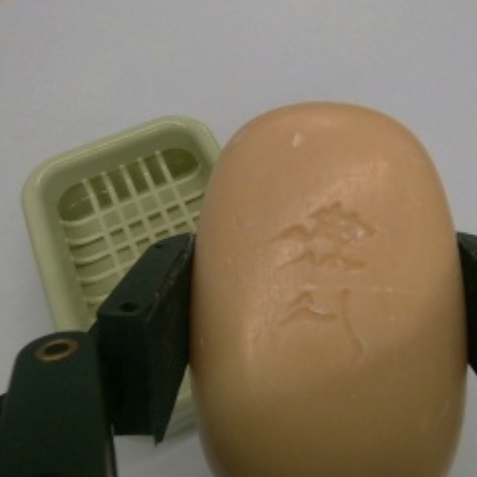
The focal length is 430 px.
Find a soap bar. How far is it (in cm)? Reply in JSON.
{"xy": [326, 342], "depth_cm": 7.3}
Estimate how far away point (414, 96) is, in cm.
24.7
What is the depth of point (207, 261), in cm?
8.4
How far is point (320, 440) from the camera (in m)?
0.07
